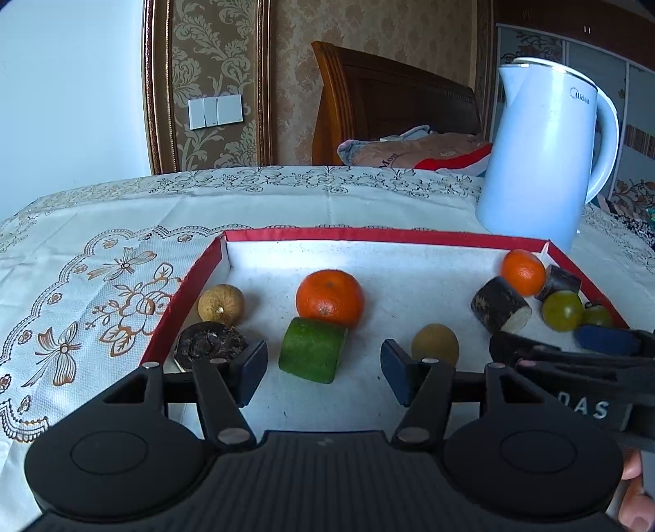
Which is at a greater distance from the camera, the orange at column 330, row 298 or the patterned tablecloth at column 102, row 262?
The patterned tablecloth sits farther back.
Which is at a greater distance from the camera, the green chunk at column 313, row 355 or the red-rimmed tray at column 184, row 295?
The red-rimmed tray sits farther back.
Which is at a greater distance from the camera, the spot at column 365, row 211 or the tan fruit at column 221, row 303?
The spot at column 365, row 211 sits farther back.
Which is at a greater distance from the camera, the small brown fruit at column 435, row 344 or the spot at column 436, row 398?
The small brown fruit at column 435, row 344 sits farther back.
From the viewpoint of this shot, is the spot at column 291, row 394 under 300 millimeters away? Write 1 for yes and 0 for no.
1
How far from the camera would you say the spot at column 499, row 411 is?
It's 6.2 centimeters away.
